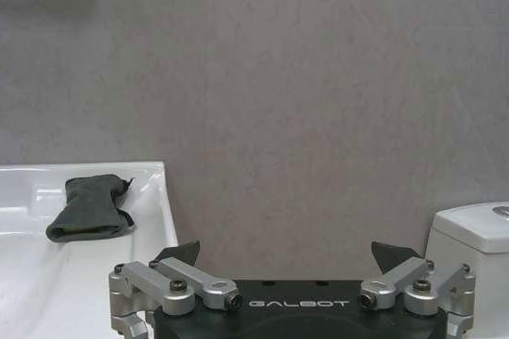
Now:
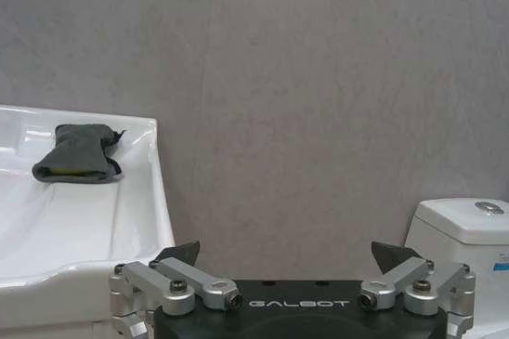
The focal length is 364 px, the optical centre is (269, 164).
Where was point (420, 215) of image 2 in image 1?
[437, 226]
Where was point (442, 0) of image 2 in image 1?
[436, 11]
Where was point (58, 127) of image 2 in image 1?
[67, 182]
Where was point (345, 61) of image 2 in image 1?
[345, 83]
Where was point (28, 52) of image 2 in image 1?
[33, 111]
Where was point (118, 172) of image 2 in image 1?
[130, 223]
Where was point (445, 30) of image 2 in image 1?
[442, 39]
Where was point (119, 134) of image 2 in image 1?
[128, 182]
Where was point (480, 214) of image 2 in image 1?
[499, 219]
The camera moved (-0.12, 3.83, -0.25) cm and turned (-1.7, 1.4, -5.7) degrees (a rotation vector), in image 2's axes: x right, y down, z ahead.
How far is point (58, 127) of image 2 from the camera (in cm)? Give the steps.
In image 1: (67, 182)
Lens distortion: small
Without the rotation = (67, 182) rotated by (1.7, -1.4, 5.7) degrees = (55, 151)
Shift in y = 151 - 127 = 24 px
Pixels from centre = 151 - 164 = -13 px
Depth = (focal length * move down - pixels from centre * move ahead) / shift = (364 * 3.83 - (-13) * (-0.25)) / 24 = (1394.12 - 3.25) / 24 = 1390.87 / 24 = 58.0 cm
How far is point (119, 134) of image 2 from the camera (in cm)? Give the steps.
In image 1: (128, 182)
Lens distortion: small
Without the rotation = (128, 182) rotated by (1.7, -1.4, 5.7) degrees = (117, 157)
Shift in y = 157 - 134 = 23 px
Pixels from centre = 157 - 164 = -7 px
Depth = (focal length * move down - pixels from centre * move ahead) / shift = (364 * 3.83 - (-7) * (-0.25)) / 23 = (1394.12 - 1.75) / 23 = 1392.37 / 23 = 60.5 cm
